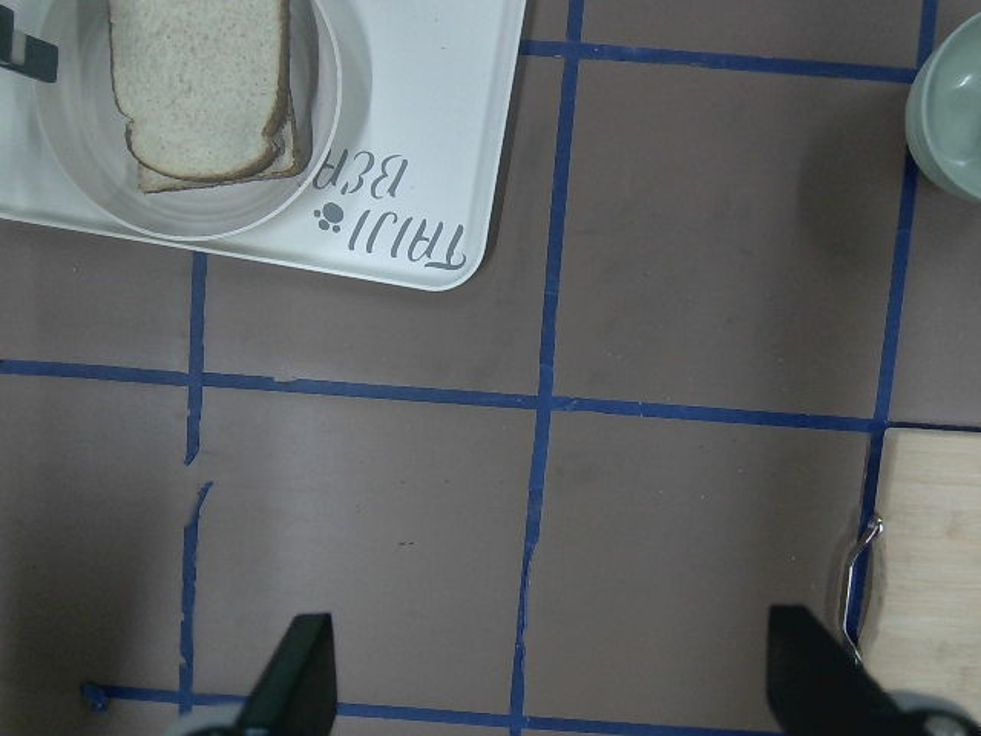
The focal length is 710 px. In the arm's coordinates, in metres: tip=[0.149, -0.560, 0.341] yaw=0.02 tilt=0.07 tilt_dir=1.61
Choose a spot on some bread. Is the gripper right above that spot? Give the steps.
Bread: at (200, 65)
Where the gripper would land: (513, 429)
Error right in the image ≈ -0.188 m
Error up in the image ≈ 0.236 m
Image right, in the arm's axes = (cos(yaw), sin(yaw)) = (cos(0.02), sin(0.02)) = (1.000, 0.020)
Image up, in the arm's axes = (-sin(yaw), cos(yaw)) = (-0.020, 1.000)
Move = error right × image right + error up × image up = -0.188 × (1.000, 0.020) + 0.236 × (-0.020, 1.000) = (-0.193, 0.232) m
Goal = tip + move = (0.149, -0.560) + (-0.193, 0.232) = (-0.044, -0.328) m
Distance to move = √((-0.193)² + 0.232²) = 0.302 m
Lined up (within 0.02 m)? 0.302 ≥ 0.02, so no
